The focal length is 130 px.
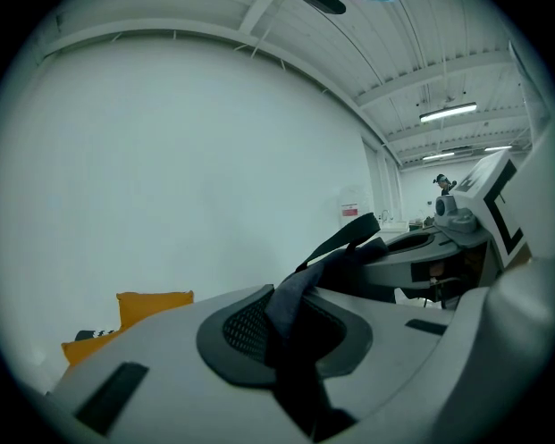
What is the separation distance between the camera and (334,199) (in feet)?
4.204

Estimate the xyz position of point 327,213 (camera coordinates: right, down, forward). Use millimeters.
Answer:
(460, -82, 1196)

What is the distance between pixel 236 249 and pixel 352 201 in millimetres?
1115

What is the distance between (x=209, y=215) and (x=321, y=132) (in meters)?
1.390

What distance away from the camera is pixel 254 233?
781mm

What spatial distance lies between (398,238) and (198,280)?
2.474 ft

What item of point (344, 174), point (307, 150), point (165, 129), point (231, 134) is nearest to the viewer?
point (165, 129)

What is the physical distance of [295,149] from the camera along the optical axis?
1.023m

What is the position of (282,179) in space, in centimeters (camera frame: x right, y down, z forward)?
(3.8, -30.5, 93.1)

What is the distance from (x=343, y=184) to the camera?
1.427m

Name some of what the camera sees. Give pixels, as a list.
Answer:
- dark strap (289, 303)

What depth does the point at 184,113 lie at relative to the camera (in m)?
0.562

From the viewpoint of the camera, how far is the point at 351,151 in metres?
1.689

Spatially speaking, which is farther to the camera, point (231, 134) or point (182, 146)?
point (231, 134)

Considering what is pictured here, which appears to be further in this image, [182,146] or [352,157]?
[352,157]

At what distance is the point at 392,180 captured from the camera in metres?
3.324

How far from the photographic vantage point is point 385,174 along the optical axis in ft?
9.479

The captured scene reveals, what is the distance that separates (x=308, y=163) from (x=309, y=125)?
0.470 m
